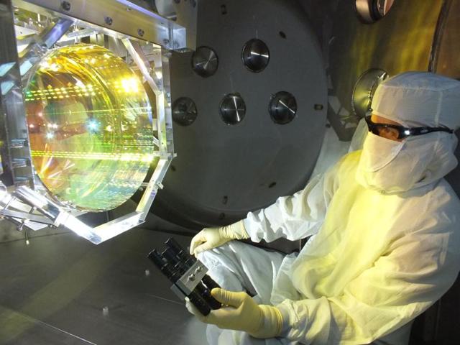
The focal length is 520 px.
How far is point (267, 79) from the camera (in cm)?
132.0
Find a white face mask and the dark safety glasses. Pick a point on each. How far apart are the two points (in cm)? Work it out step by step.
White face mask: at (405, 162), depth: about 95.7 cm
Dark safety glasses: at (399, 129), depth: about 96.0 cm
Offset across the image: about 6.0 cm
Depth offset = 96.0 - 95.7 = 0.3 cm
Total distance = sqrt(offset across the image^2 + depth offset^2) = sqrt(6.0^2 + 0.3^2) = 6.0 cm
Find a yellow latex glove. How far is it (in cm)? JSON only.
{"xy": [241, 315], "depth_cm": 97.0}
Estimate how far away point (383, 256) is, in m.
0.980
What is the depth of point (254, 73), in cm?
130.7
